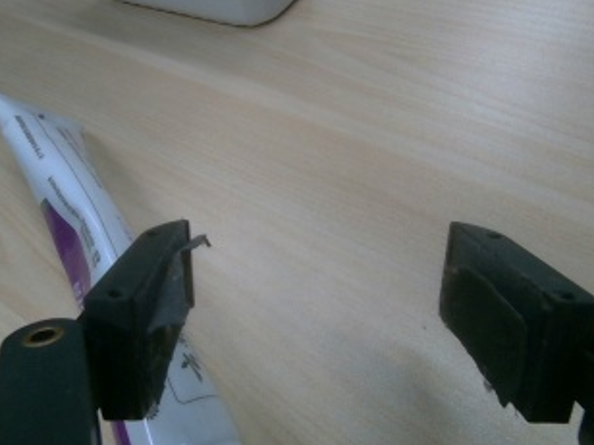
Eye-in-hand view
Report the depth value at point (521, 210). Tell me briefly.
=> Looks like 16.1 cm.
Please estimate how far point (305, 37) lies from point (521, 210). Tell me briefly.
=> I'd say 15.1 cm.
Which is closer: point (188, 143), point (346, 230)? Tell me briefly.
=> Point (346, 230), I think.
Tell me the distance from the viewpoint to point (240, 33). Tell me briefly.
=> Estimated at 24.8 cm.
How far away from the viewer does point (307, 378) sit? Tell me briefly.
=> Roughly 13.5 cm.
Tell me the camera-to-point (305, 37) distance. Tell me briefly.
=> It's roughly 23.9 cm from the lens.
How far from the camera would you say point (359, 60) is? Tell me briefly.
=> Looks like 22.1 cm.
